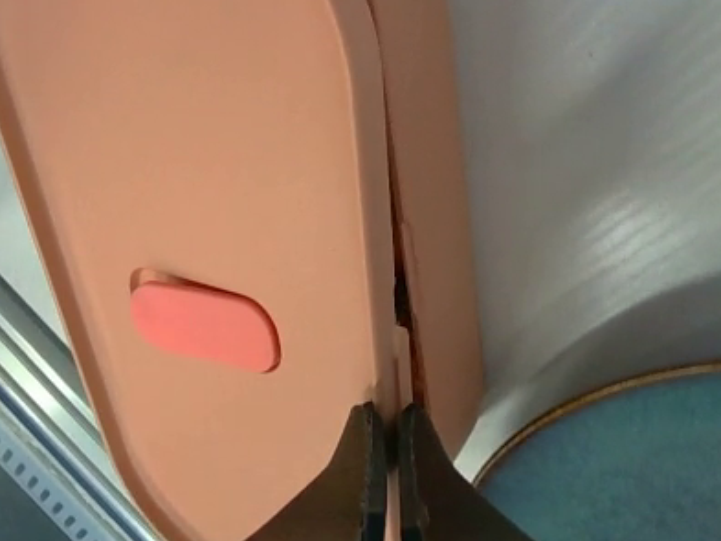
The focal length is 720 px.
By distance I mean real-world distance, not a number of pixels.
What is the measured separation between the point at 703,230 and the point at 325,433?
4.13 inches

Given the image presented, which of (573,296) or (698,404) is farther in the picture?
(573,296)

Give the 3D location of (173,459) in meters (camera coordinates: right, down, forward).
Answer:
(-0.053, 0.053, 0.202)

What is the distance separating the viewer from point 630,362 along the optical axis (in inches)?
7.88

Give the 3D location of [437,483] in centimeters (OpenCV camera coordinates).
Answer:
(1.0, 2.9, 9.6)

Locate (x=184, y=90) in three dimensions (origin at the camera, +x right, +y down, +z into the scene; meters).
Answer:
(-0.032, -0.033, 0.137)

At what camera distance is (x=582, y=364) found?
0.685 ft

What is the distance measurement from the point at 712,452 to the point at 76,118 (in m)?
0.175

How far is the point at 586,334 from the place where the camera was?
0.204m

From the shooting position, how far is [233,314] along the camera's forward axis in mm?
155

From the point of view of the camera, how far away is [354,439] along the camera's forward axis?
4.62 inches

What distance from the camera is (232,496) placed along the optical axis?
0.638 feet

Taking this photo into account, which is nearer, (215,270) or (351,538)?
(351,538)

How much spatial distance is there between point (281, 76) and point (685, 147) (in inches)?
3.99

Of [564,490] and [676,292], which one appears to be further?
[564,490]

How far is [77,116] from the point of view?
0.522 ft

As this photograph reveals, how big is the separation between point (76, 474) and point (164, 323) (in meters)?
0.283

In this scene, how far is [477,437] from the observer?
0.795 ft

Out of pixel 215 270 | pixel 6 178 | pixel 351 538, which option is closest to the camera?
pixel 351 538

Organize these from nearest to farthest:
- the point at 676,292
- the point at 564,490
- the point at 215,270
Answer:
the point at 215,270 < the point at 676,292 < the point at 564,490

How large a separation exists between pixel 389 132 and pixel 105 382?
4.94 inches

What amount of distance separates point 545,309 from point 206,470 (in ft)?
0.349

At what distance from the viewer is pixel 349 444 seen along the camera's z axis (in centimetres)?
11.4
